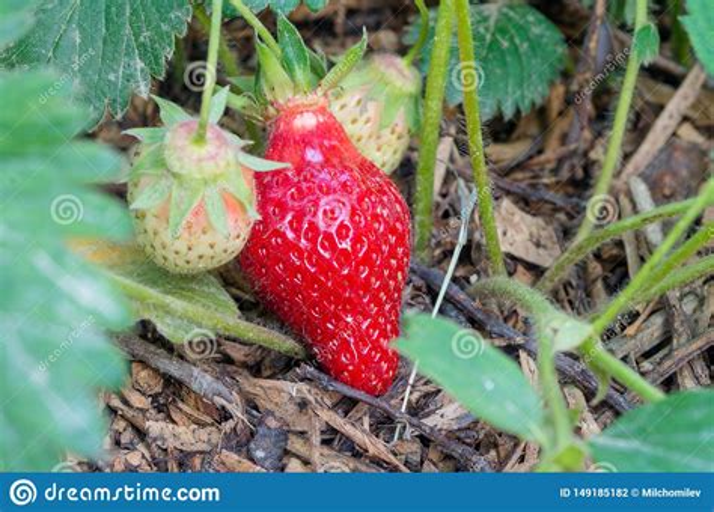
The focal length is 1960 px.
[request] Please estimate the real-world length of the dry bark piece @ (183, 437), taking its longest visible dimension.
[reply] 0.011 m
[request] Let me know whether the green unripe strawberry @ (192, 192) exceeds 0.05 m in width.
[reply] nope
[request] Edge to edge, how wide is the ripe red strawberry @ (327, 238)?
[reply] 0.026 m
